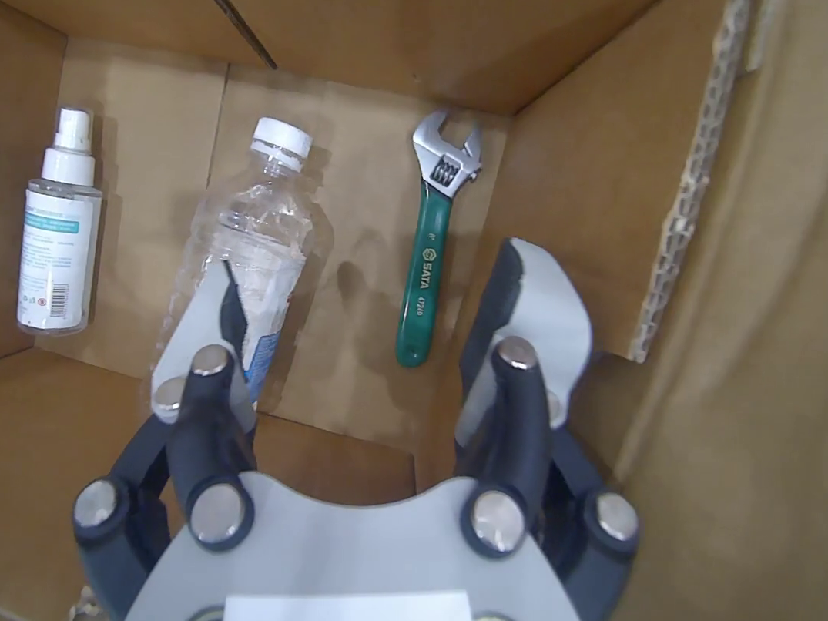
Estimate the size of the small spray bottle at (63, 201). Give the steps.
Physical size ≈ 14.0 cm
Endpoints: (52, 334), (71, 108)
Size in the image = √((71 − 52)² + (334 − 108)²) = 227 px
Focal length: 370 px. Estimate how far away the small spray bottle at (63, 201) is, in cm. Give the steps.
Depth = focal length × physical size / size in the image = 370 × 14.0 / 227 = 22.8 cm
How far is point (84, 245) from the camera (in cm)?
23.1
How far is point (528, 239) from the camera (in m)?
0.154
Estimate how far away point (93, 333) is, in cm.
25.6
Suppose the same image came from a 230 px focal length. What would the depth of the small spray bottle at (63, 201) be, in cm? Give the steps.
Depth = focal length × physical size / size in the image = 230 × 14.0 / 227 = 14.2 cm
